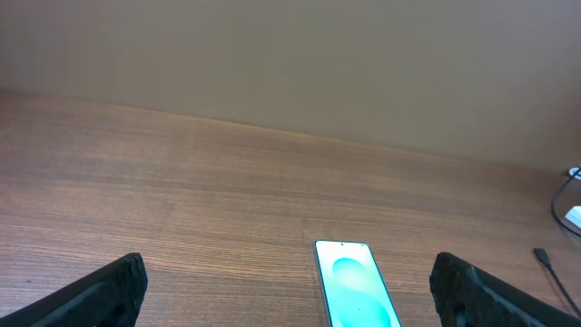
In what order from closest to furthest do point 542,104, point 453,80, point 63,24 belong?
point 63,24, point 453,80, point 542,104

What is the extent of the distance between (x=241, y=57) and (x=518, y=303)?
21.96 inches

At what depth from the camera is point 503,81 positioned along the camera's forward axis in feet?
1.992

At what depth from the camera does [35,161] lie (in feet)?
1.260

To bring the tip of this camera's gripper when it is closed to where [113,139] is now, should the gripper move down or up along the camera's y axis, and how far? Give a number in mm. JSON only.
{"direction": "up", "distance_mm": 73}

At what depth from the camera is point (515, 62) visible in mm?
587

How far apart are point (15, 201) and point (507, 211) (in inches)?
28.15

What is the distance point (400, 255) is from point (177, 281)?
260 mm

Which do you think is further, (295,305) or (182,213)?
(182,213)

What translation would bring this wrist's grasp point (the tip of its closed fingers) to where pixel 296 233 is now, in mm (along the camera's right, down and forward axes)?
(7, 52, 268)

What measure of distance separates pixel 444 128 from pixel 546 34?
0.246 m

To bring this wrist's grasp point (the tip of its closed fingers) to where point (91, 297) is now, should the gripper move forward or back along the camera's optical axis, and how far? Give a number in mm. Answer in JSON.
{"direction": "back", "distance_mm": 25}

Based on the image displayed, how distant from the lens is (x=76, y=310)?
65 mm

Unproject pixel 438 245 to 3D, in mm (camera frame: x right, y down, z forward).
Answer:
(201, 111, 397)

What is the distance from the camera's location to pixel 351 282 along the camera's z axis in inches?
12.20

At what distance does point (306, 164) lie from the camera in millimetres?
520

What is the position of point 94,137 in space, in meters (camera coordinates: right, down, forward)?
(-0.310, -0.042, 0.461)

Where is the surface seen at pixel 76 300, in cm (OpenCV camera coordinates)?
(-4.8, 3.1, 6.5)

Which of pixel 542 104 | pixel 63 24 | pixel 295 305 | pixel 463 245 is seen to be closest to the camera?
pixel 295 305

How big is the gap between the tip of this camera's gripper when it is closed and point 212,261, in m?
0.234

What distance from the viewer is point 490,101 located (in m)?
0.629

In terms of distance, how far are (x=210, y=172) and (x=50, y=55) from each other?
0.386m

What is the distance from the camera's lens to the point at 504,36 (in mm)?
560

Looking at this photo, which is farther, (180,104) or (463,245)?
(180,104)

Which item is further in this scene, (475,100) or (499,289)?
(475,100)

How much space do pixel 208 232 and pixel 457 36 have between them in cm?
56.5

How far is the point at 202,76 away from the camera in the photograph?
0.564m
